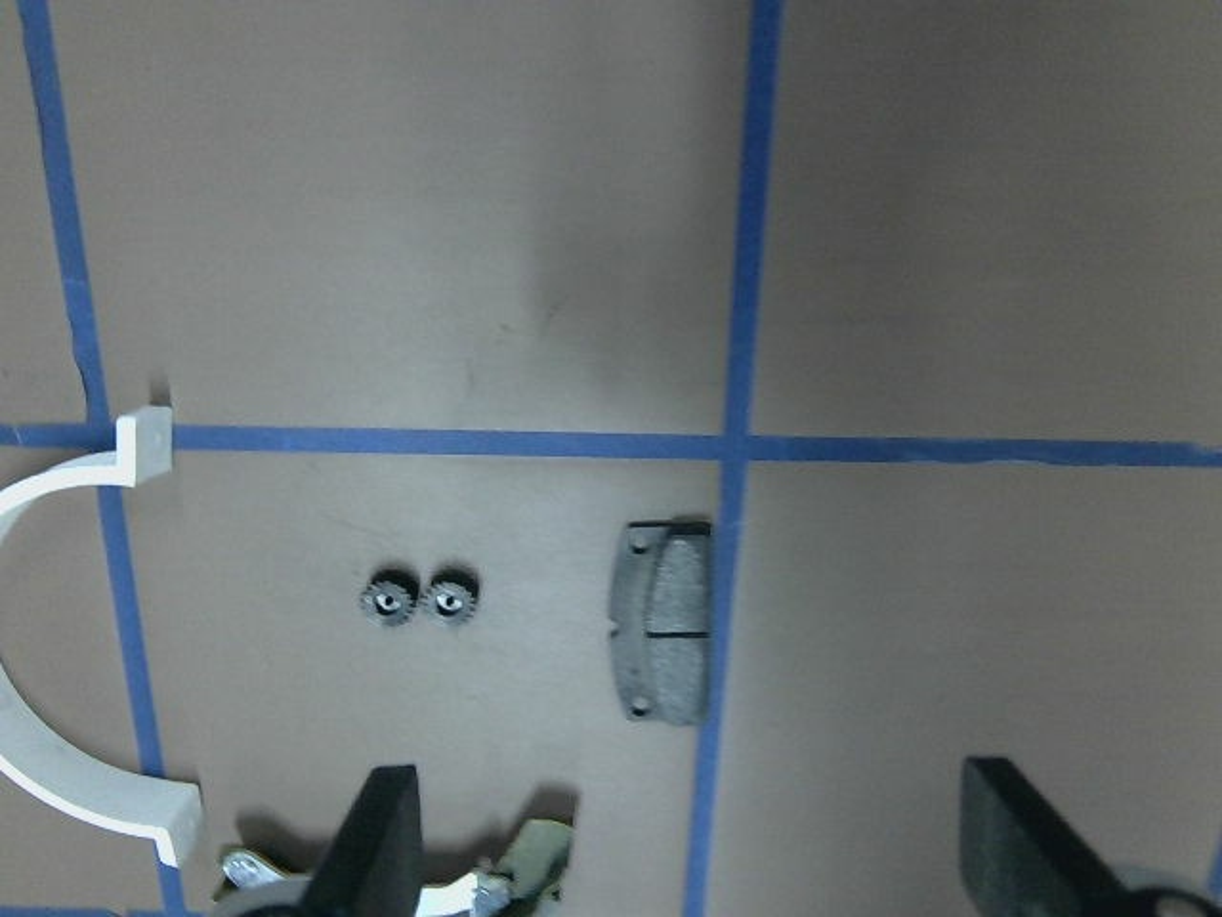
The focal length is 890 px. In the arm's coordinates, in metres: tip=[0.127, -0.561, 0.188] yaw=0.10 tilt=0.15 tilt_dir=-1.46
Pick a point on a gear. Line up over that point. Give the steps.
Gear: at (388, 602)
Spot straight below the gripper: (649, 481)
Error right in the image ≈ -0.105 m
Error up in the image ≈ -0.048 m
Image right, in the arm's axes = (cos(yaw), sin(yaw)) = (cos(0.10), sin(0.10)) = (0.995, 0.100)
Image up, in the arm's axes = (-sin(yaw), cos(yaw)) = (-0.100, 0.995)
Move = error right × image right + error up × image up = -0.105 × (0.995, 0.100) + (-0.048) × (-0.100, 0.995) = (-0.100, -0.058) m
Goal = tip + move = (0.127, -0.561) + (-0.100, -0.058) = (0.027, -0.619) m
Distance to move = √((-0.100)² + (-0.058)²) = 0.116 m
Lined up to begin with (within 0.02 m)? 0.116 ≥ 0.02, so no
